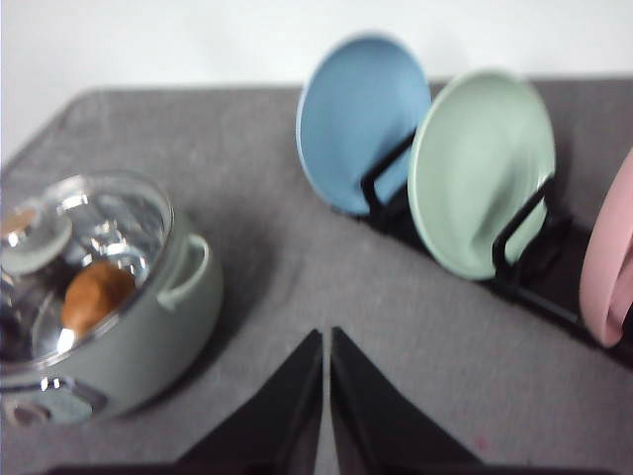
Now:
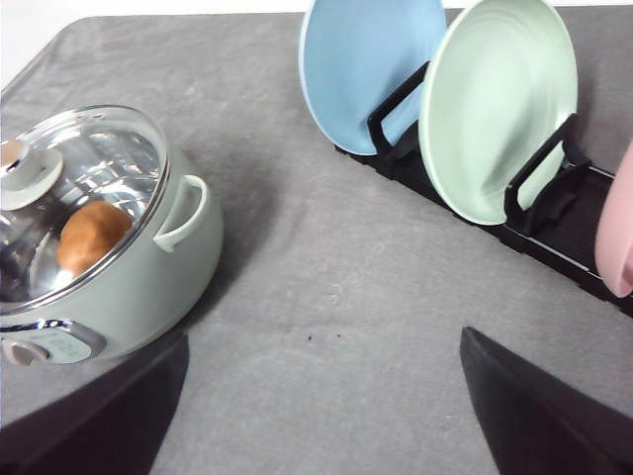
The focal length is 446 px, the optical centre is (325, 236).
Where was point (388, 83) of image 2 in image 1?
[378, 148]
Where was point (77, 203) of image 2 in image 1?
[81, 264]
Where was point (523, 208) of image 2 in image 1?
[511, 262]
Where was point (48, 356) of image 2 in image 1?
[49, 416]
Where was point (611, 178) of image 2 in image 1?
[591, 231]
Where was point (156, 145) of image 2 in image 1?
[161, 208]
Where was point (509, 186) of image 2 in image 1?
[496, 241]
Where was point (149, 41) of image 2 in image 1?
[154, 110]
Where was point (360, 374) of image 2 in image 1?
hidden
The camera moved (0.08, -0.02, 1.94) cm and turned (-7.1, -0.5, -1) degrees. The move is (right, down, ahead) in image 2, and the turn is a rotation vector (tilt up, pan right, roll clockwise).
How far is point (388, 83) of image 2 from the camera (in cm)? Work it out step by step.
Match in image 1: (378, 148)
Lens distortion: small
With the camera's turn undone = (378, 148) rotated by (7.1, 0.5, 1) degrees = (386, 90)
Shift in y = 90 − 83 = 7 px, too small to triangulate
Depth ≈ 51.1 cm
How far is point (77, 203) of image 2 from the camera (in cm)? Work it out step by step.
Match in image 1: (81, 264)
Lens distortion: small
With the camera's turn undone = (81, 264) rotated by (7.1, 0.5, 1) degrees = (86, 204)
Shift in x = 86 − 77 = 9 px, too small to triangulate
Depth ≈ 52.6 cm
